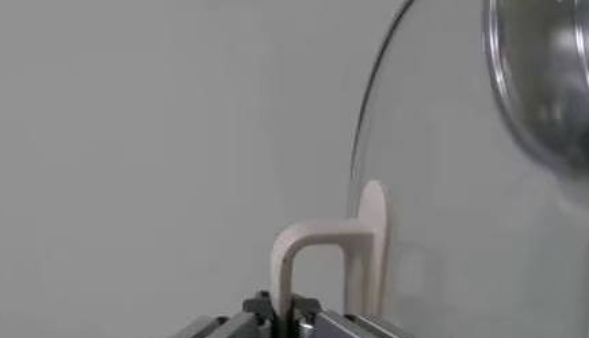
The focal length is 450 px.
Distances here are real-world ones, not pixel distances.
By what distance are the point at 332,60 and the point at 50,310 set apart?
538 millimetres

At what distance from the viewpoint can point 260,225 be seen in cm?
59.5

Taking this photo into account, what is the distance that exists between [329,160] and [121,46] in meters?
0.305

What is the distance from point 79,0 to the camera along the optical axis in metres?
0.558

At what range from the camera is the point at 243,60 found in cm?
56.3

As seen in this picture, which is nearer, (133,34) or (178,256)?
(133,34)

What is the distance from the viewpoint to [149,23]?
1.835ft

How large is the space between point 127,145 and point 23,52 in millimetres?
184

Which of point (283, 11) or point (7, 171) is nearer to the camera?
point (283, 11)

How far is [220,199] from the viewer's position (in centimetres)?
59.1

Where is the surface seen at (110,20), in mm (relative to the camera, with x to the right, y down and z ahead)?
(-236, -189, 560)

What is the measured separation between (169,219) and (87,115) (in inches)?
7.00

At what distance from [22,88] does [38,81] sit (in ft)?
0.085

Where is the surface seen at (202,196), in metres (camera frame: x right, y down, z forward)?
(-0.125, 0.038, 0.591)

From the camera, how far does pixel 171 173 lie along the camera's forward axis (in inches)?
23.14

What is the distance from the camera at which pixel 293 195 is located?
1.929 feet

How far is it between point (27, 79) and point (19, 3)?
3.76 inches

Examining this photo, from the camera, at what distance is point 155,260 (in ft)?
1.990

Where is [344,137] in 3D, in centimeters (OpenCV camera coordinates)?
(6.2, -3.9, 57.5)

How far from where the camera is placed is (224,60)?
564mm
